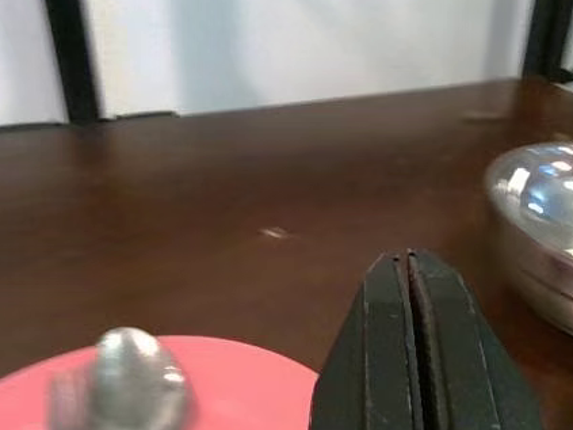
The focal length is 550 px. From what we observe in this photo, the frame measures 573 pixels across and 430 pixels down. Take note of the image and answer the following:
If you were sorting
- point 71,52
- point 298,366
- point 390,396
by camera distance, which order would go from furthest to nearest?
point 71,52
point 298,366
point 390,396

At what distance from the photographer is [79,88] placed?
760 millimetres

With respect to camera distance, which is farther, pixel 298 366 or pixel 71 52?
pixel 71 52

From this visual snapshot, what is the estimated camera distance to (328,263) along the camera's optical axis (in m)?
0.364

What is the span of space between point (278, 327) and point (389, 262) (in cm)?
22.5

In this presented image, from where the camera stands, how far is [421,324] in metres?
0.080

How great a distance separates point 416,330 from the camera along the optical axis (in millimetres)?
82

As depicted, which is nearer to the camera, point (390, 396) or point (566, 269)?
point (390, 396)

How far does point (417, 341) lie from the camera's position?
80mm

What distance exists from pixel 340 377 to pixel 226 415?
181mm

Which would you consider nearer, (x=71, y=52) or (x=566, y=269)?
(x=566, y=269)

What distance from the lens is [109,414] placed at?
0.771 ft

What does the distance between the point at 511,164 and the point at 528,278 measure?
0.090 metres

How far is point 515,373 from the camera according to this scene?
0.072m

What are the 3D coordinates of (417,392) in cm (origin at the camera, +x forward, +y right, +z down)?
(7.0, 1.7, 2.3)

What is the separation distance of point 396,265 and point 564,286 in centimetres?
21.3

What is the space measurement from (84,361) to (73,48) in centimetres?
58.2

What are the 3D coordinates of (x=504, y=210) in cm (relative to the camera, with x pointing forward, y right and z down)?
(29.3, 12.2, -0.2)

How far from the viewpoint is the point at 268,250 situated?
1.248 ft

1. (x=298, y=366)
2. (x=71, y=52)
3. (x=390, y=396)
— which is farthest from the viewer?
(x=71, y=52)

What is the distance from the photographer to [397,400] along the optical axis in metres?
0.067

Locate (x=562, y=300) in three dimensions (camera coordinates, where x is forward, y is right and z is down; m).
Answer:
(0.271, 0.145, 0.045)

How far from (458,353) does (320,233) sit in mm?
323
